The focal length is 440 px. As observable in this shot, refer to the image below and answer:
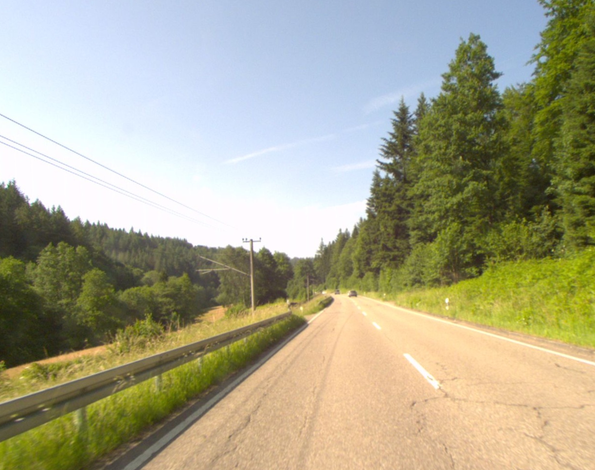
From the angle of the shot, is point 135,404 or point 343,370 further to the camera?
point 343,370

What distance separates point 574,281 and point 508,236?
2243cm

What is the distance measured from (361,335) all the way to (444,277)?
118 ft

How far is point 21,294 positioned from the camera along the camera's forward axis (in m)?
71.9

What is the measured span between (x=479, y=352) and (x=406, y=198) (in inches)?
2389

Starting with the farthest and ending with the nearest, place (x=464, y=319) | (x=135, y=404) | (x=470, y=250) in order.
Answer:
(x=470, y=250)
(x=464, y=319)
(x=135, y=404)

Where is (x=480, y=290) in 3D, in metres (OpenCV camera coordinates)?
(10.08, 3.02, 23.04)

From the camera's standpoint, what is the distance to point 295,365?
34.0ft

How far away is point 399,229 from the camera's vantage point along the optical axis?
73217mm

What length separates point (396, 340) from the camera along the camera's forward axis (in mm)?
14413

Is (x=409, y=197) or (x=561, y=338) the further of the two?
(x=409, y=197)

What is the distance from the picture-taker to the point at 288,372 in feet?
30.9

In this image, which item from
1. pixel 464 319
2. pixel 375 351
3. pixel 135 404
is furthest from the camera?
pixel 464 319

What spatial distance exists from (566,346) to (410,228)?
198 ft

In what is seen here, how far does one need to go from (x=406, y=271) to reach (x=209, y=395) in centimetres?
5607

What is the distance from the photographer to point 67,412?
456cm

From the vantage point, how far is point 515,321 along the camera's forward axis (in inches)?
579

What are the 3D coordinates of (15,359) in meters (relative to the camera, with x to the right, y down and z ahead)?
(-45.62, 20.85, 75.56)

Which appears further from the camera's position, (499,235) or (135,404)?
(499,235)

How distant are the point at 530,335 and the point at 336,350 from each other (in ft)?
19.3

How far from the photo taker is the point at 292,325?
19.4 m

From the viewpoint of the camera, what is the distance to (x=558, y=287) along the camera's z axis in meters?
14.2

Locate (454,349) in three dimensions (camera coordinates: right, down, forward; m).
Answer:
(4.44, 3.19, 11.72)
